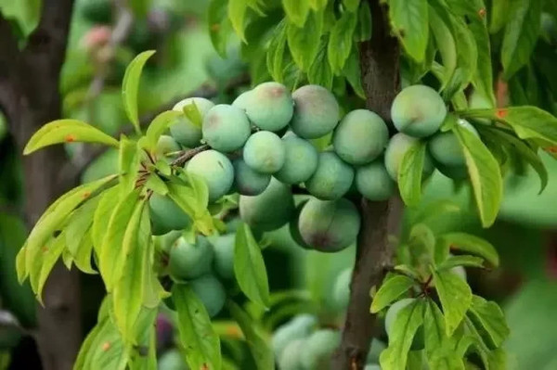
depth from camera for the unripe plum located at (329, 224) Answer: About 40.8 in.
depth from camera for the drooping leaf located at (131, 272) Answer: About 35.4 in.
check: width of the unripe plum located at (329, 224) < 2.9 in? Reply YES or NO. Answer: YES
